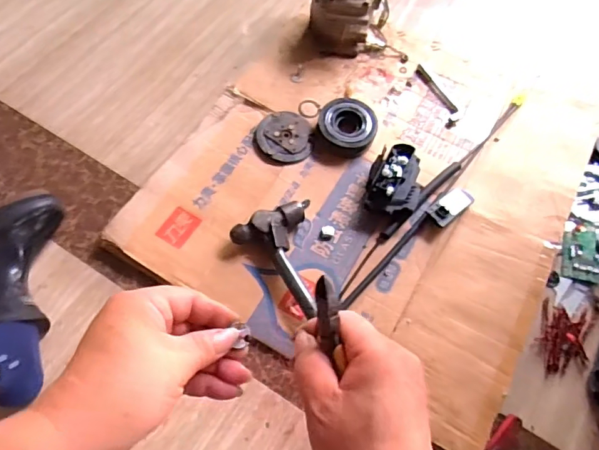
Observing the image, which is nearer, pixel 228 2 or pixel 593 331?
pixel 593 331

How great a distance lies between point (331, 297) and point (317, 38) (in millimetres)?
794

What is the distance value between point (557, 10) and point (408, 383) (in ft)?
3.77

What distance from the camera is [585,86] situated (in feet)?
3.16

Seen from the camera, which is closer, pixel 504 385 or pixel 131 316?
pixel 131 316

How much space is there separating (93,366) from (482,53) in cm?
96.9

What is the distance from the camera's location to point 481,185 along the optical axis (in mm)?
849

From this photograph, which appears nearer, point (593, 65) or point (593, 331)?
point (593, 331)

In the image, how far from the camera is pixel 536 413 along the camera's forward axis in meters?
0.70

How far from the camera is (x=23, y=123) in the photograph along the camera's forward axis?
2.831 feet

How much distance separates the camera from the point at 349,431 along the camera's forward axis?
257mm

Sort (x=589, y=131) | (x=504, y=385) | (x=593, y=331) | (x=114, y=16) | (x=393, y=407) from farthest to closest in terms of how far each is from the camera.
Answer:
(x=114, y=16), (x=589, y=131), (x=593, y=331), (x=504, y=385), (x=393, y=407)

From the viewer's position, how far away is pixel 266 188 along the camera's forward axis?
810 mm

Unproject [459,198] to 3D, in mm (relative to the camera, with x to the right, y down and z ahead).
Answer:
(270, -44, 808)

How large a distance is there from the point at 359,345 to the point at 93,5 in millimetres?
1019

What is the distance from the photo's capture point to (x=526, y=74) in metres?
0.95

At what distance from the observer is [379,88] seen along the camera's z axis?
926 mm

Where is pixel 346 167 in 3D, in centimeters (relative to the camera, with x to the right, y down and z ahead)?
(8.3, -10.1, 84.5)

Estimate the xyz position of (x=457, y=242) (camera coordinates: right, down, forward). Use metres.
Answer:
(0.258, 0.028, 0.784)

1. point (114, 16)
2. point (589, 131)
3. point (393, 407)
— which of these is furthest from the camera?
point (114, 16)

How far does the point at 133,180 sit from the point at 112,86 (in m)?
0.22

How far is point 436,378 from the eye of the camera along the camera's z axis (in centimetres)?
70.1

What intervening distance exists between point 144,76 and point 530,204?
746 millimetres
